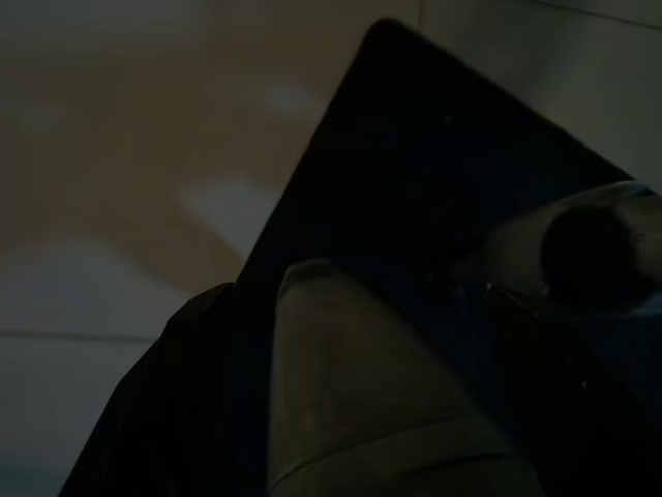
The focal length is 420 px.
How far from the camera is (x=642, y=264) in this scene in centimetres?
27.9

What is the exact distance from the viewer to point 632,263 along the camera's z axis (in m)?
0.29

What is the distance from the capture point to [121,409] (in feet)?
0.22
